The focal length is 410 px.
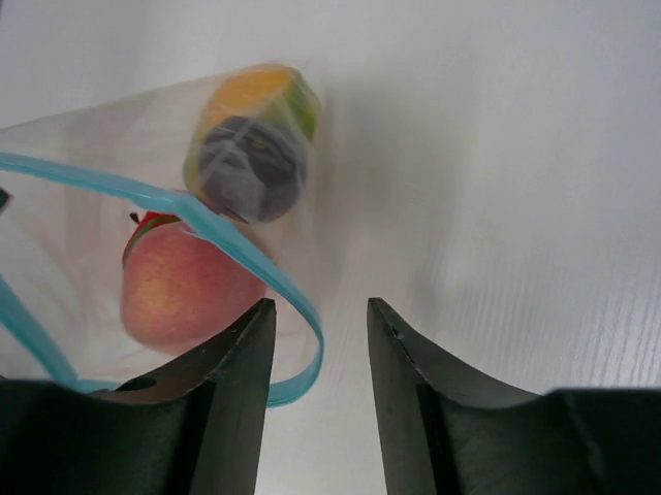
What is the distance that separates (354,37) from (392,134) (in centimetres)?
8.3

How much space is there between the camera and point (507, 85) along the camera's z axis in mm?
252

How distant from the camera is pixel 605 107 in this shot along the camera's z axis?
22.9 centimetres

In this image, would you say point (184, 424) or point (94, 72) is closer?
point (184, 424)

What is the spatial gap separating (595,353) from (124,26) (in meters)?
0.489

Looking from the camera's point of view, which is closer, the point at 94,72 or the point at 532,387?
the point at 532,387

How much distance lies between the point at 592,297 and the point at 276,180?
0.187 meters

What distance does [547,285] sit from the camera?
23.6cm

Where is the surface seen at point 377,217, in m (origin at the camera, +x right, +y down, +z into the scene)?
(0.033, -0.024, 0.281)

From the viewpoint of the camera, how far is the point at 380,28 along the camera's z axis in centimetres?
29.0

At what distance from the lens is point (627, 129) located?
0.225 m

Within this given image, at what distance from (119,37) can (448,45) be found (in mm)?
333

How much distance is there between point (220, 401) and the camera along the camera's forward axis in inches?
2.90

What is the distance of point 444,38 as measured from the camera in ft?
0.886

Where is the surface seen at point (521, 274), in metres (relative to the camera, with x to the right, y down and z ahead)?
(0.115, 0.014, 0.242)

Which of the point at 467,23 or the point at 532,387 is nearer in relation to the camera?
the point at 532,387

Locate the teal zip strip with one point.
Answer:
(222, 235)

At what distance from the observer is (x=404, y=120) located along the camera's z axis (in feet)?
0.911
